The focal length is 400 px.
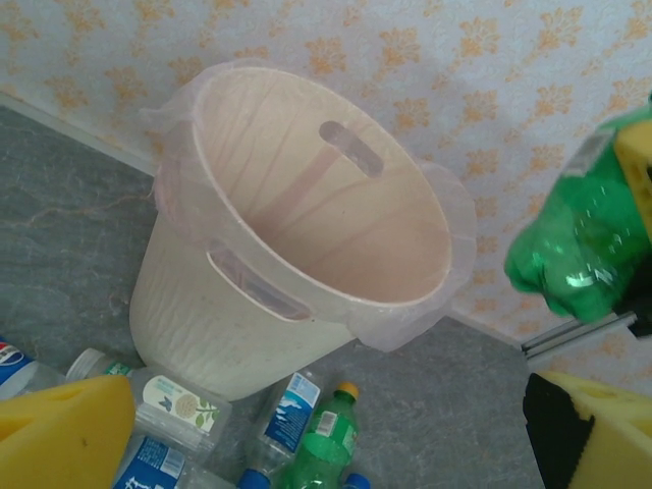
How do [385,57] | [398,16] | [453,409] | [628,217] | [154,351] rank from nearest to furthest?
[628,217] < [154,351] < [398,16] < [385,57] < [453,409]

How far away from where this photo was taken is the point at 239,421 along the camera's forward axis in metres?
0.480

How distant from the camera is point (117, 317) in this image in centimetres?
47.2

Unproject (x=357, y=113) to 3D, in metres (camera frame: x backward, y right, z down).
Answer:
(-0.443, 0.040, -0.146)

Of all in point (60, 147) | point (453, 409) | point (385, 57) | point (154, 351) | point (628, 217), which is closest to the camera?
point (628, 217)

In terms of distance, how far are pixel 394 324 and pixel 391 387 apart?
0.390m

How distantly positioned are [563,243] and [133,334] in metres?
0.433

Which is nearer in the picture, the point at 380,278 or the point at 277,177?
the point at 380,278

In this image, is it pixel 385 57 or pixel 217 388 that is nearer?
pixel 217 388

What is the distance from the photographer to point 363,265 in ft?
1.598

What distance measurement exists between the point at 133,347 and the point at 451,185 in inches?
15.76

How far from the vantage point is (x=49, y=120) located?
22.80 inches

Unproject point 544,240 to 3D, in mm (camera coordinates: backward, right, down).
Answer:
(-221, 124, -3)

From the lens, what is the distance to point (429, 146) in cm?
60.0

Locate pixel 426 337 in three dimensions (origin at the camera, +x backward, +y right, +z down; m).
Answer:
(-0.757, 0.199, 0.175)

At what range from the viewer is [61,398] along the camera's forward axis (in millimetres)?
76

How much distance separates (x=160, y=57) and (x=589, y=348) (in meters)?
0.978

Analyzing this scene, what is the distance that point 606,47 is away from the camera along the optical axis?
484 mm

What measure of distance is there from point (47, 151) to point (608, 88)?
0.756m

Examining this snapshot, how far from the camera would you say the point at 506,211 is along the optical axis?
680 millimetres

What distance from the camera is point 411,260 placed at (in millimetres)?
419

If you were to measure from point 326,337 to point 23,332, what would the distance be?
1.073ft

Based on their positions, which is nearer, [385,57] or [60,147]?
[385,57]
